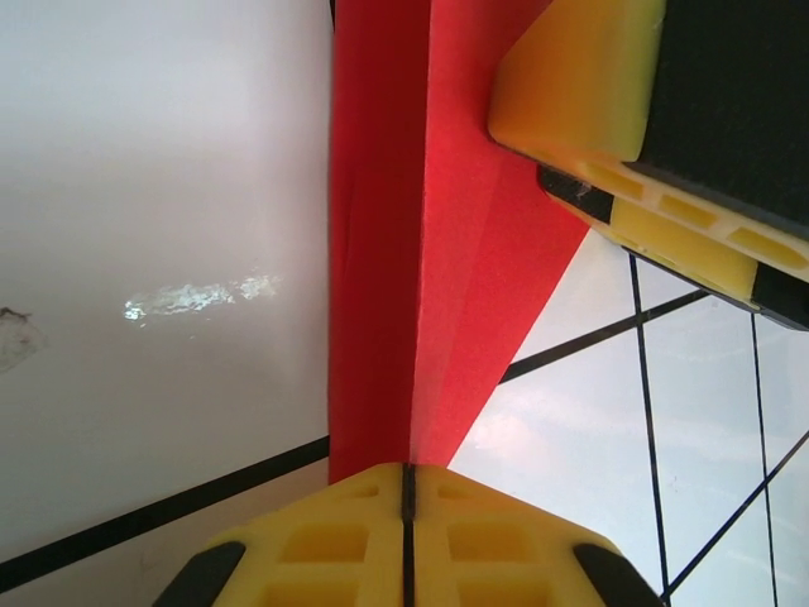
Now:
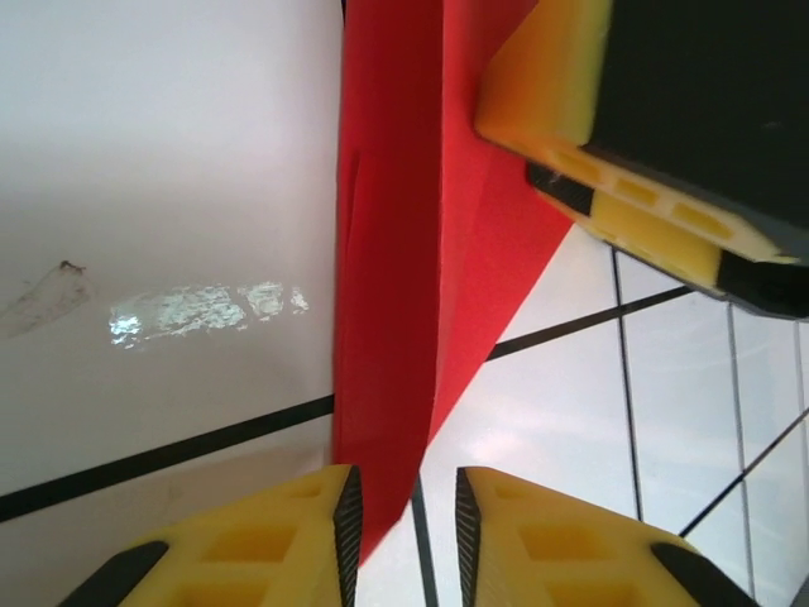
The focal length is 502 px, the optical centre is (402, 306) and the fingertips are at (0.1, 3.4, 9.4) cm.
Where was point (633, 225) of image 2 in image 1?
[658, 232]
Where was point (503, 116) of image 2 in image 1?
[525, 120]
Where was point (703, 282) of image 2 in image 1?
[736, 295]
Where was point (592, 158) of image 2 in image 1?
[637, 175]
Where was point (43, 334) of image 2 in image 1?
out of view
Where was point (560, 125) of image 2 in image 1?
[602, 137]
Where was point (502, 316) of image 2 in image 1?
[515, 335]
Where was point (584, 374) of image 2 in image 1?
[604, 389]
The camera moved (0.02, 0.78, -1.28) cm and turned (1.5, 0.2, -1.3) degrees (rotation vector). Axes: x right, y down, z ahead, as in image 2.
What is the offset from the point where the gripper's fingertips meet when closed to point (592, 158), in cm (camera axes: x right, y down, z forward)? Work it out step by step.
Same point in image 1: (637, 175)
Lens distortion: small
With the camera's turn undone = (637, 175) rotated by (-1.5, -0.2, 1.3) degrees = (636, 194)
Disparity in x = 636 - 592 = 44 px
Pixels from centre = 636 - 402 = 234 px
Depth = (focal length * move right - pixels from centre * move ahead) / disparity = (502 * 0.02 - 234 * (-1.28)) / 44 = (10.04 - (-299.52)) / 44 = 309.56 / 44 = 7.0 cm
Right of the camera = (x - centre x) * depth / focal length = (592 - 402) * 7.0 / 502 = 2.6 cm
Down from the camera = (y - centre y) * depth / focal length = (158 - 306) * 7.0 / 502 = -2.1 cm
From the fingertips = (right, down, depth) - fingertips = (2.6, -2.1, 7.0) - (0.1, 3.4, 9.4) = (2.5, -5.5, -2.4) cm
Between the fingers? no
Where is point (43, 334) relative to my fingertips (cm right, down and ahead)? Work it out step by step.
Same point in image 1: out of view, so can't triangulate
Depth ≈ 7.7 cm
Right of the camera = (x - centre x) * depth / focal length = (43 - 402) * 7.7 / 502 = -5.5 cm
Down from the camera = (y - centre y) * depth / focal length = (334 - 306) * 7.7 / 502 = 0.4 cm
From the fingertips = (right, down, depth) - fingertips = (-5.5, 0.4, 7.7) - (0.1, 3.4, 9.4) = (-5.6, -3.0, -1.7) cm
Between the fingers? no
